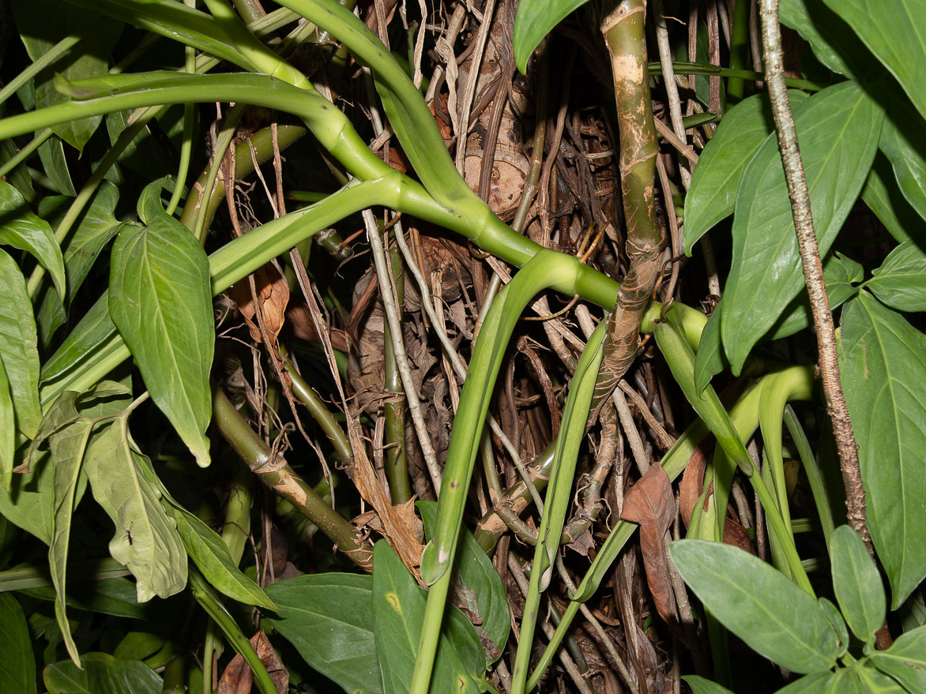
<question>Please work out how wide the thick green stem @ (x=287, y=480) is. Reply in plain English.</question>
<answer>To grasp the thick green stem @ (x=287, y=480), the gripper must open about 0.021m.</answer>
<question>Tell me how wide the thin dry stick @ (x=400, y=350) is. Reply in plain English.</question>
<answer>The real width of the thin dry stick @ (x=400, y=350) is roughly 0.009m.</answer>
<question>What's the camera depth reading for the brown dead leaf @ (x=654, y=535)? Reply in plain English.</question>
<answer>From the lens, the brown dead leaf @ (x=654, y=535) is about 0.568m away.</answer>
